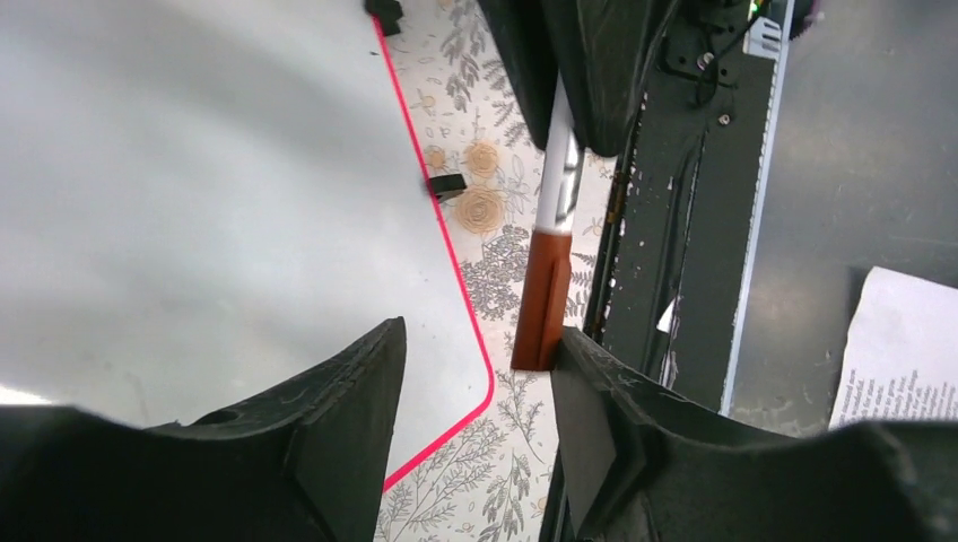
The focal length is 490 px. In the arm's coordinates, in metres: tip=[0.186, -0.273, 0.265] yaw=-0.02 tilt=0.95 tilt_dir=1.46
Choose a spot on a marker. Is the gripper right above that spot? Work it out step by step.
Marker: at (550, 245)
Going straight down, the gripper lands at: (442, 323)
Offset right in the image ≈ 0.017 m
Offset up in the image ≈ 0.024 m
Image right, in the arm's axes = (cos(yaw), sin(yaw)) = (cos(-0.02), sin(-0.02)) = (1.000, -0.020)
Image up, in the arm's axes = (-sin(yaw), cos(yaw)) = (0.020, 1.000)
Move = offset right × image right + offset up × image up = 0.017 × (1.000, -0.020) + 0.024 × (0.020, 1.000) = (0.017, 0.024) m
New position = tip + move = (0.186, -0.273) + (0.017, 0.024) = (0.203, -0.249) m
Distance to move = √(0.017² + 0.024²) = 0.029 m
Lined up (within 0.02 m)? 0.029 ≥ 0.02, so no
